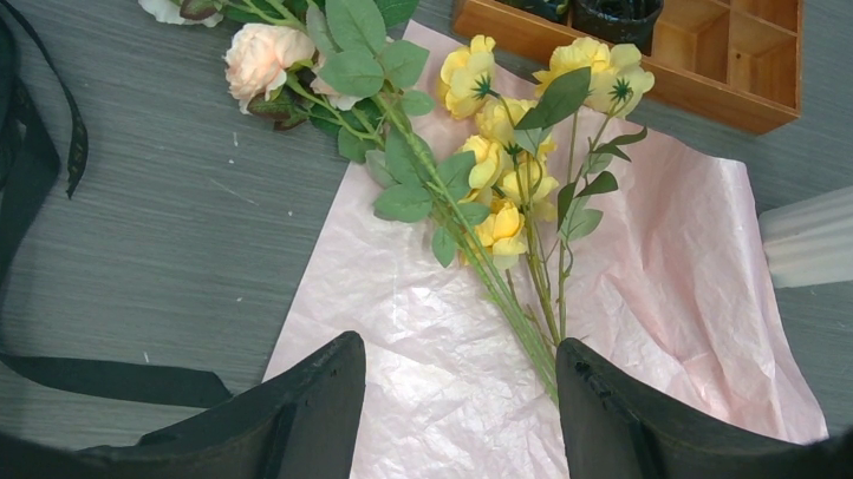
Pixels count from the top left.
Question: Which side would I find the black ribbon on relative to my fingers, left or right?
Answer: left

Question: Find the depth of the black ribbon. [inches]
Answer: approximately 13.2 inches

